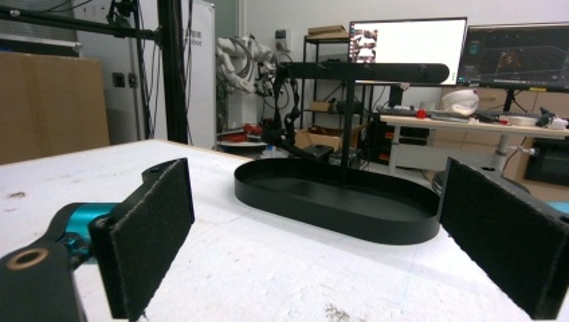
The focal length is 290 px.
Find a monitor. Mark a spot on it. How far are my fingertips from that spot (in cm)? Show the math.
Where the fingertips would meet: pixel (307, 177), depth ~ 11.2 cm
Monitor: pixel (515, 54), depth ~ 146.1 cm
Forward = object depth - fingertip depth = 146.1 - 11.2 = 134.9 cm
Right of the fingertips ~ 116.1 cm
Down from the fingertips ~ -54.3 cm
Straight-line distance = sqrt(forward**2 + right**2 + down**2) = sqrt(134.9**2 + 116.1**2 + (-54.3)**2) = 186.1 cm
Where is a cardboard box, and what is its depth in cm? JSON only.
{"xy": [53, 101], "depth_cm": 144.9}
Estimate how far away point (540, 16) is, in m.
2.229
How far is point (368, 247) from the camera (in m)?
0.311
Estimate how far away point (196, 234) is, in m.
0.323
